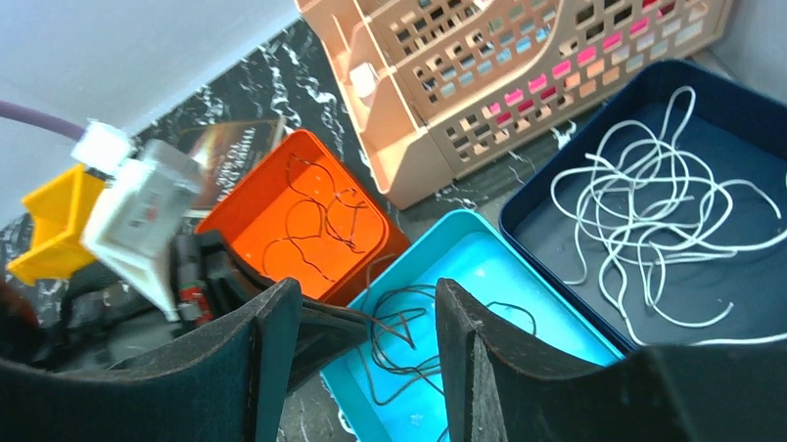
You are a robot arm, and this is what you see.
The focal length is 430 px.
1. At what distance from the camera does the orange tray near (299,218) appear? I need it in cm. Leave out the unit.
48.9
2. How far is the dark blue tray near (742,132) laterally from where the fingertips are? I need it in cm.
right by 27.7
3. The orange tray near (299,218), left or right of the fingertips, and how much? I need it in cm.
left by 9.0
4. What's the z-distance of the dark blue tray near (742,132) from the camera? I need it in cm. Leave out the unit.
31.5
